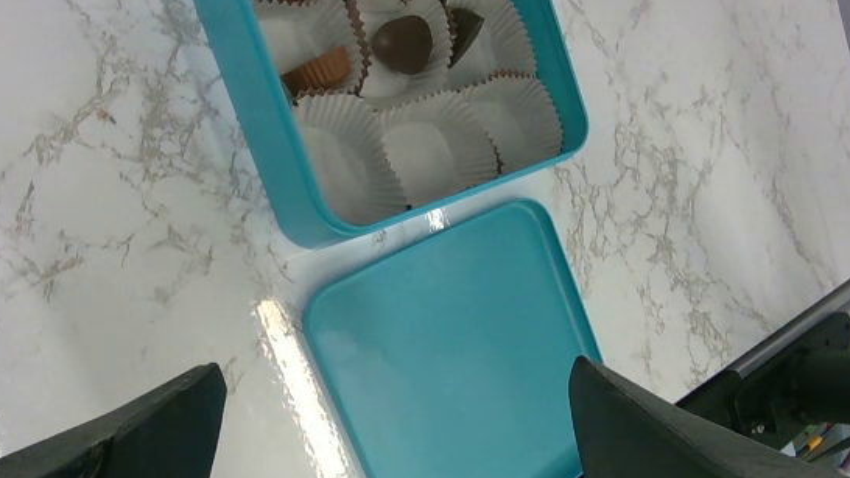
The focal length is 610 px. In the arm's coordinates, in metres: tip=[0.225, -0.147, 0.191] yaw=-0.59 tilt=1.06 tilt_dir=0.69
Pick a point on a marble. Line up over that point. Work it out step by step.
Marble: at (91, 248)
Going straight down, the gripper lands at: (232, 368)
Gap right in the picture ≈ -0.068 m
Gap up in the picture ≈ 0.057 m
Picture right, in the arm's axes = (cos(yaw), sin(yaw)) = (cos(-0.59), sin(-0.59)) = (0.831, -0.556)
Picture up, in the arm's axes = (-sin(yaw), cos(yaw)) = (0.556, 0.831)
Move = gap right × picture right + gap up × picture up = -0.068 × (0.831, -0.556) + 0.057 × (0.556, 0.831) = (-0.025, 0.085) m
New position = tip + move = (0.225, -0.147) + (-0.025, 0.085) = (0.200, -0.062) m
Length of the move = √((-0.025)² + 0.085²) = 0.089 m
Lined up already (within 0.02 m)? 0.089 ≥ 0.02, so no
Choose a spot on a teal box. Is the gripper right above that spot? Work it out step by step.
Teal box: at (305, 217)
Going straight down, the gripper lands at: (232, 368)
Gap right in the picture ≈ 0.024 m
Gap up in the picture ≈ 0.072 m
Picture right, in the arm's axes = (cos(yaw), sin(yaw)) = (cos(-0.59), sin(-0.59)) = (0.831, -0.556)
Picture up, in the arm's axes = (-sin(yaw), cos(yaw)) = (0.556, 0.831)
Move = gap right × picture right + gap up × picture up = 0.024 × (0.831, -0.556) + 0.072 × (0.556, 0.831) = (0.060, 0.046) m
New position = tip + move = (0.225, -0.147) + (0.060, 0.046) = (0.285, -0.101) m
Length of the move = √(0.060² + 0.046²) = 0.076 m
Lined up (within 0.02 m)? 0.076 ≥ 0.02, so no
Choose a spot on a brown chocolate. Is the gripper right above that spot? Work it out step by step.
Brown chocolate: at (402, 42)
Going straight down, the gripper lands at: (232, 368)
Gap right in the picture ≈ 0.084 m
Gap up in the picture ≈ 0.184 m
Picture right, in the arm's axes = (cos(yaw), sin(yaw)) = (cos(-0.59), sin(-0.59)) = (0.831, -0.556)
Picture up, in the arm's axes = (-sin(yaw), cos(yaw)) = (0.556, 0.831)
Move = gap right × picture right + gap up × picture up = 0.084 × (0.831, -0.556) + 0.184 × (0.556, 0.831) = (0.172, 0.106) m
New position = tip + move = (0.225, -0.147) + (0.172, 0.106) = (0.397, -0.041) m
Length of the move = √(0.172² + 0.106²) = 0.202 m
Lined up (within 0.02 m)? 0.202 ≥ 0.02, so no
